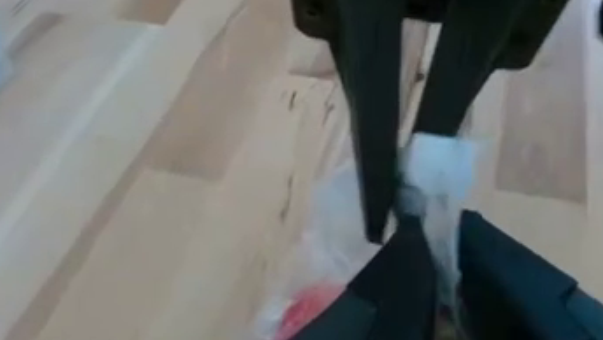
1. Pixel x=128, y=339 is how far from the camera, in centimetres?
24.5 cm.
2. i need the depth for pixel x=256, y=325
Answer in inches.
9.5 in.
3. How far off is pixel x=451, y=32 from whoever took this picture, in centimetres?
12.6 cm.
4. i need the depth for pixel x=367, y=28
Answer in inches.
5.0 in.
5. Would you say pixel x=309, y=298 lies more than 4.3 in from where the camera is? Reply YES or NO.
YES.
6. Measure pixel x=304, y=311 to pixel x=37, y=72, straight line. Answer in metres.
0.228 m.
